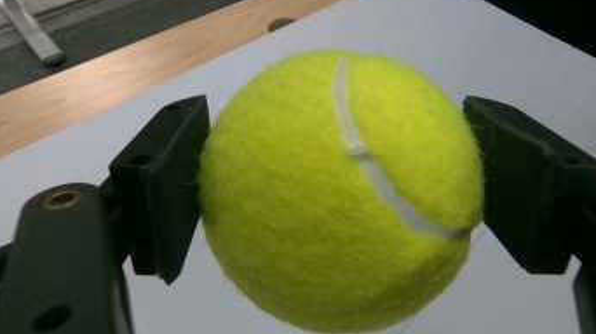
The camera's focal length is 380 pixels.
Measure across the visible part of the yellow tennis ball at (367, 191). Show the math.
Real span ≈ 6.5 cm
Edges: (201, 191), (483, 191)
Span in pixels = 483 − 201 = 282 px
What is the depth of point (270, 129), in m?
0.078
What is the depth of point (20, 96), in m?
0.369
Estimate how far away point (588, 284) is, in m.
0.072
